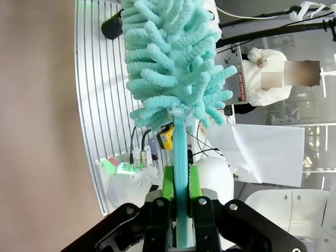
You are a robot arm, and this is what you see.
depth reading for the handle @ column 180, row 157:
12.7 cm
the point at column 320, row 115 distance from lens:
223.3 cm
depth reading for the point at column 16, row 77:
27.7 cm
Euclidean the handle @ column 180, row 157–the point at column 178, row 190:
2.2 cm
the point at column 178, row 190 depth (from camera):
11.8 cm
